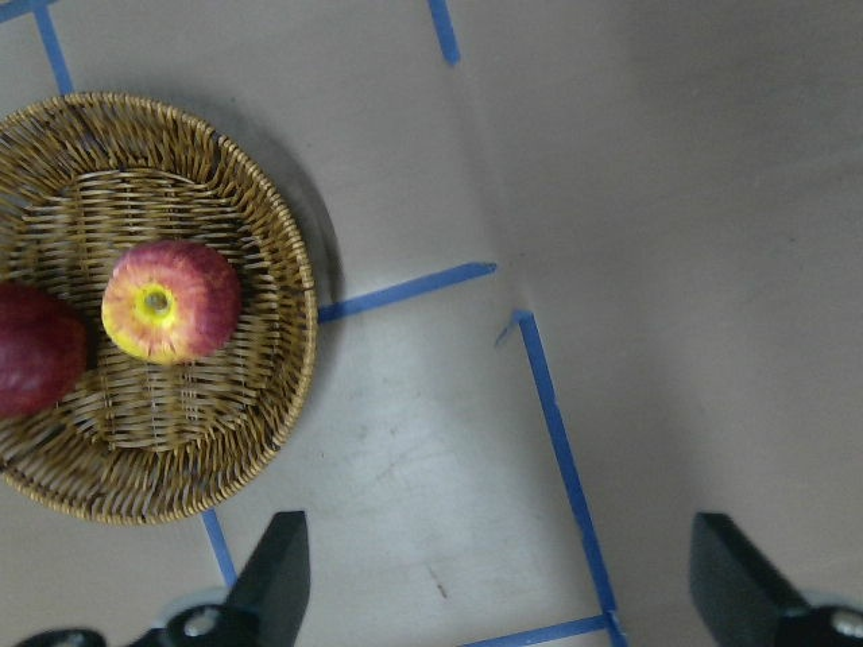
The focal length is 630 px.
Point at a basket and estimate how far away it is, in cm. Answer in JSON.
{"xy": [151, 444], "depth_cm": 39.8}
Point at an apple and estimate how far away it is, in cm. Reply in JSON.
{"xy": [171, 293], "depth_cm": 32.5}
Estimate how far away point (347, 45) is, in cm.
36.6
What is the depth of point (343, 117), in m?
0.37
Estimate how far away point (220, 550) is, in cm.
41.6
